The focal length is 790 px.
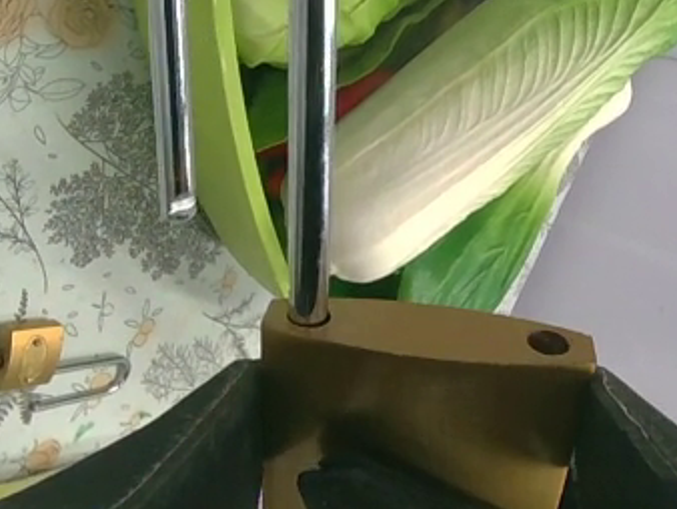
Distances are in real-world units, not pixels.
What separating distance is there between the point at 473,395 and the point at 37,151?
0.856ft

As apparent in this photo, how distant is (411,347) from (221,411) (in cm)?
3.3

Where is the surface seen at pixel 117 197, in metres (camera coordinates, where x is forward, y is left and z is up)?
(0.379, 0.101, 0.026)

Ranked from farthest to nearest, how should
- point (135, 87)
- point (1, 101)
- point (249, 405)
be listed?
point (135, 87)
point (1, 101)
point (249, 405)

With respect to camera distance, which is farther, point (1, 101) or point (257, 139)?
point (257, 139)

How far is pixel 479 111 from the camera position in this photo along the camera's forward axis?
344 millimetres

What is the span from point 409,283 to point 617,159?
64.8 centimetres

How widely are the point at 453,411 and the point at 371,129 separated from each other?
0.229 metres

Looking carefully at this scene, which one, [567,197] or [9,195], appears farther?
[567,197]

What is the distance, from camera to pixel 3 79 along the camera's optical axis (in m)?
0.313

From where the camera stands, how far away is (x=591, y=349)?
12.9 centimetres

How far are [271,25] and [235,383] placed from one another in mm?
206

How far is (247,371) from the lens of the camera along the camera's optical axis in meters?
0.136

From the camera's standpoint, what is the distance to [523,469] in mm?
134

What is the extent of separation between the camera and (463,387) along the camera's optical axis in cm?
12.8

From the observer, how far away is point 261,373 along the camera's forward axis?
0.448ft

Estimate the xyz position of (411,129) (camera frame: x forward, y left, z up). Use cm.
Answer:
(34.0, -3.2, 5.4)

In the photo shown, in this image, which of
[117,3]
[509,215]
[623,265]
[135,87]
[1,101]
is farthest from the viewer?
[623,265]

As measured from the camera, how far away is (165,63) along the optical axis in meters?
0.125

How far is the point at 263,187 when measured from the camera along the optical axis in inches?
14.05

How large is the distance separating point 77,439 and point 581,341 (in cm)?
34.3

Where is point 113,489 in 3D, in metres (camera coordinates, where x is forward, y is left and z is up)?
(0.087, 0.024, -0.025)
